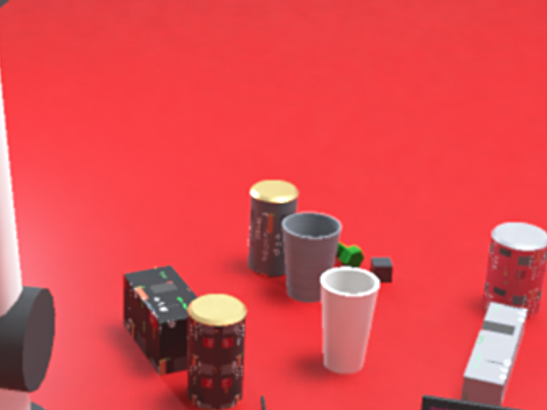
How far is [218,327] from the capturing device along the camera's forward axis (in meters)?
1.348

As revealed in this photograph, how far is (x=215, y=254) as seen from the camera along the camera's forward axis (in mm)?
1752

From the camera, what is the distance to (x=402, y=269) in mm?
1738

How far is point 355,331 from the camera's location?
4.775 feet

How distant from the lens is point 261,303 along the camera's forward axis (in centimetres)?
163.1

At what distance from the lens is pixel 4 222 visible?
1139 mm

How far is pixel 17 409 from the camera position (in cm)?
124.5

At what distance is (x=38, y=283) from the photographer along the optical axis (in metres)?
1.650

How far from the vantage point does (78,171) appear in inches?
78.60
